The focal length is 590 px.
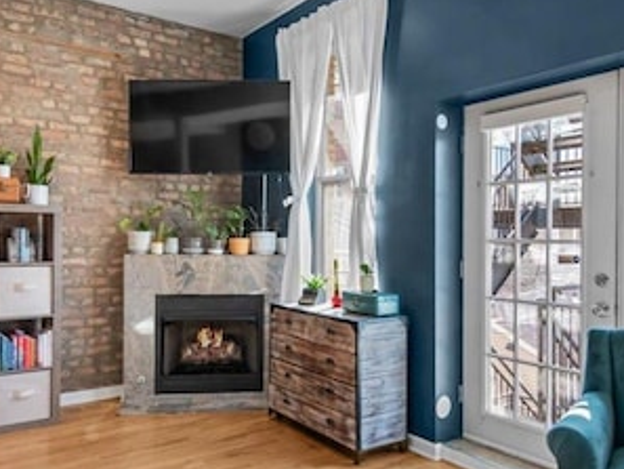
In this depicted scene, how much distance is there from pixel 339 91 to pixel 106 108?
1.92m

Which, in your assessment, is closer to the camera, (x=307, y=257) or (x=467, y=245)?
(x=467, y=245)

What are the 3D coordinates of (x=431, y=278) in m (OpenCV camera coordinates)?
(0.69, 0.26, 3.41)

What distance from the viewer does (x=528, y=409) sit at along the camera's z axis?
315 cm

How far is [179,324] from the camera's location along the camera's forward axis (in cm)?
451

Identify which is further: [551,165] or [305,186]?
[305,186]

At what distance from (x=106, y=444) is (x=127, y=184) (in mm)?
2098

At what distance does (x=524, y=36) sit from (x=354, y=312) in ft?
5.75

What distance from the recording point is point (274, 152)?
14.9 feet

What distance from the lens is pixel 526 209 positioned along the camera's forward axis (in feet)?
10.4

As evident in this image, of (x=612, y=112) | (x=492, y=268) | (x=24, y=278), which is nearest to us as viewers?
(x=612, y=112)

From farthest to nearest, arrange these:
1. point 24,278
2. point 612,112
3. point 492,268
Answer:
point 24,278, point 492,268, point 612,112

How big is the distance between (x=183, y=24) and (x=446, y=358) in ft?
11.6

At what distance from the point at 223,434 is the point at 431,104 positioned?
2429mm

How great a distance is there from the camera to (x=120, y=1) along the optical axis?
4.69 metres

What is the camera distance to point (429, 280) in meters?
3.42

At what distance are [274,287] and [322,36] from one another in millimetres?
1846

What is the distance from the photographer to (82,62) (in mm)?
4663

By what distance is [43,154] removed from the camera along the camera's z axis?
446 centimetres

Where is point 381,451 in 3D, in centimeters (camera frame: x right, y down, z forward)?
(41, 128, 346)

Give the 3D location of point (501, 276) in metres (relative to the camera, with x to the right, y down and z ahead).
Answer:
(1.06, 0.24, 3.31)

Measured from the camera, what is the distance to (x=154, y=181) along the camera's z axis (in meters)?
4.95

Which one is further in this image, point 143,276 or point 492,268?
point 143,276
